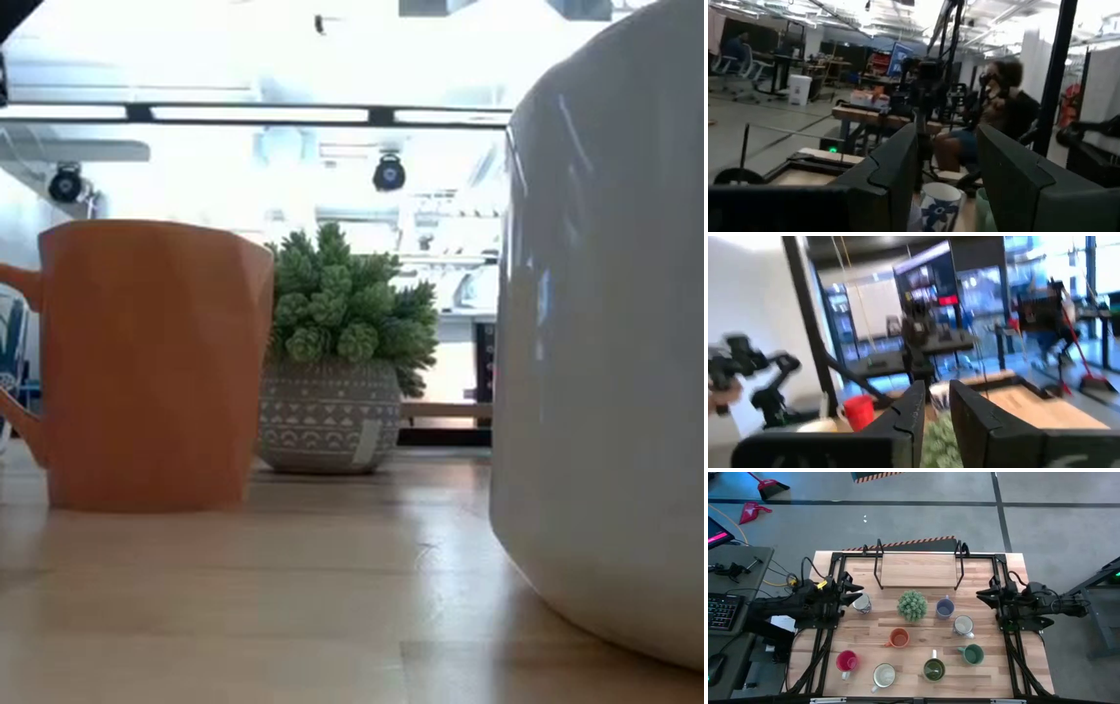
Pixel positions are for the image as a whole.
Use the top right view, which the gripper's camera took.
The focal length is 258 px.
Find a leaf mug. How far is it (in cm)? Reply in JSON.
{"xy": [938, 204], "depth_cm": 49.9}
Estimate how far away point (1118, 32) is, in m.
3.625
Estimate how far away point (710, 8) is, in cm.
478.6
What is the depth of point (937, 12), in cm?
486.9
